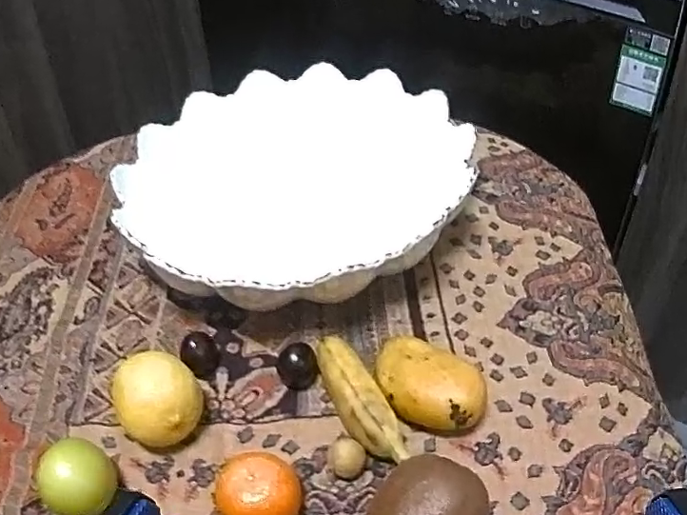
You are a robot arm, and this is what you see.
Input: Going to the green apple after the kiwi, would the gripper head right or left?
Output: Left
Input: With scissors working up from the picture's bottom, which of the mango or the kiwi do they reach first?
Output: The kiwi
Input: Suppose someone pokes the yellow lemon so it slides right in the picture; does it go away from the centre or toward the centre of the frame?
Output: Toward the centre
Input: In top-left-origin pixel coordinates, is the y of the mango minus the y of the kiwi negative or positive?
Output: Negative
